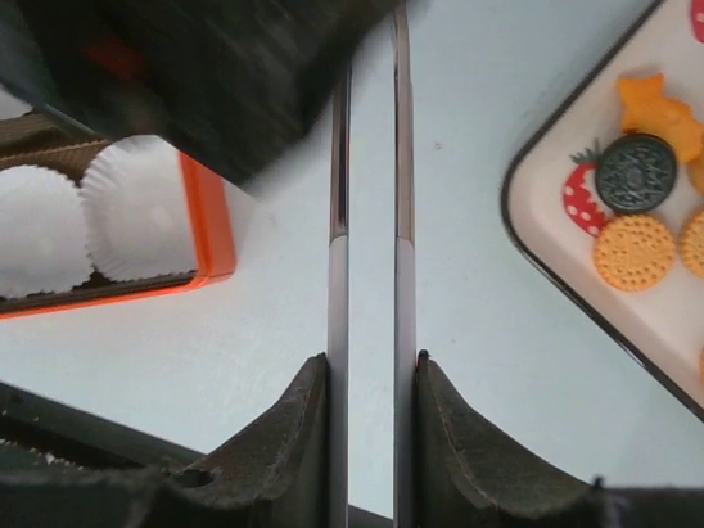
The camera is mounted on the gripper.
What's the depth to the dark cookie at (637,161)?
I'd estimate 318 mm.
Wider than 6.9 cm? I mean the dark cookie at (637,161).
no
